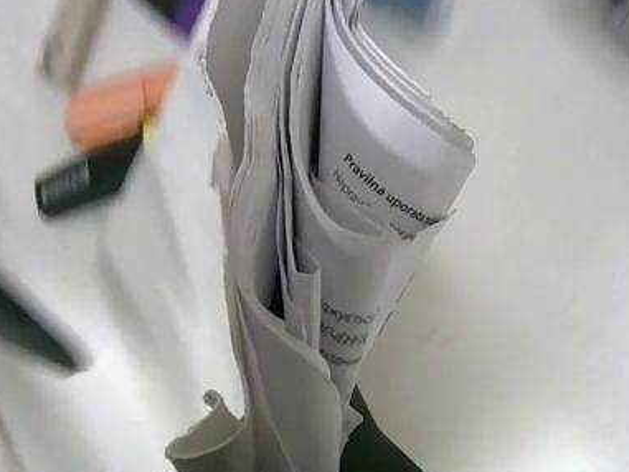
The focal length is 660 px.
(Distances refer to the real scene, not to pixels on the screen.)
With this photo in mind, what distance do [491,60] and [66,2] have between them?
0.721 ft

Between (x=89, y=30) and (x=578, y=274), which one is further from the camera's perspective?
(x=89, y=30)

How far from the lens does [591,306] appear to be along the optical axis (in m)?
0.23

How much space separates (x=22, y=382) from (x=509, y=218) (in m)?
0.25

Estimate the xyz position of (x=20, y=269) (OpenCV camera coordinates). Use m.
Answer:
(-0.154, 0.018, 0.346)

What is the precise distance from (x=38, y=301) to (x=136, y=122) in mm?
106

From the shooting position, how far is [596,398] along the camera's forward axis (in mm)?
224

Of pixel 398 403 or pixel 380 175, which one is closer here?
pixel 380 175

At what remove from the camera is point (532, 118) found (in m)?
0.25

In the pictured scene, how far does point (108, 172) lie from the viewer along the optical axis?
314 mm

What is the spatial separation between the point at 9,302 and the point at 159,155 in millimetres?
146

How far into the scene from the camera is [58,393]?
0.32m

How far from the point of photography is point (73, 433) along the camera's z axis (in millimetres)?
315

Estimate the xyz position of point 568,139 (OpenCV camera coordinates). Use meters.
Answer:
(0.094, -0.036, 0.243)

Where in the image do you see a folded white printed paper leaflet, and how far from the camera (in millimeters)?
(302, 200), 87 millimeters

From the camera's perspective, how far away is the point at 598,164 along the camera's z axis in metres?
0.24

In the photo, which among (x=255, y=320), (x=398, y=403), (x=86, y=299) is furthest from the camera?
(x=86, y=299)

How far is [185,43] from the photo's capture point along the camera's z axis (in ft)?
1.06

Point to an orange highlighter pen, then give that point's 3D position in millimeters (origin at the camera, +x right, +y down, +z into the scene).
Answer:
[121, 104], at (-91, -61, 319)
